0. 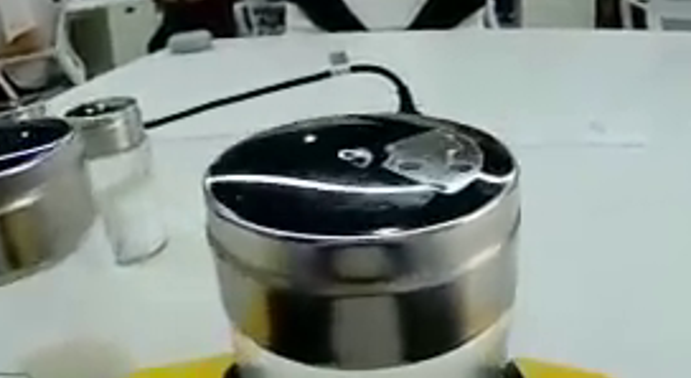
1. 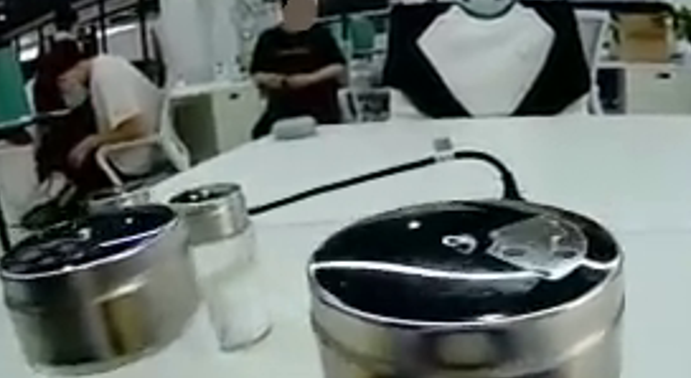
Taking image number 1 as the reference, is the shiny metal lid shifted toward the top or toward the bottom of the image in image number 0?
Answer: Toward the top.
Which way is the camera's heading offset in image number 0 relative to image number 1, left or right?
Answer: Right.
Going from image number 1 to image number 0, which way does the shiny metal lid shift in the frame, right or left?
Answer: Left.
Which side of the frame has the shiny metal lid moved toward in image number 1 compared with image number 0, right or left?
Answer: Right.
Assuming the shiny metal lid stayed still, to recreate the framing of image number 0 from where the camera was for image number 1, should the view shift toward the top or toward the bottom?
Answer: Toward the bottom.
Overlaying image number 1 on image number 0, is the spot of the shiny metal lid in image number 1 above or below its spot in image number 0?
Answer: Below.
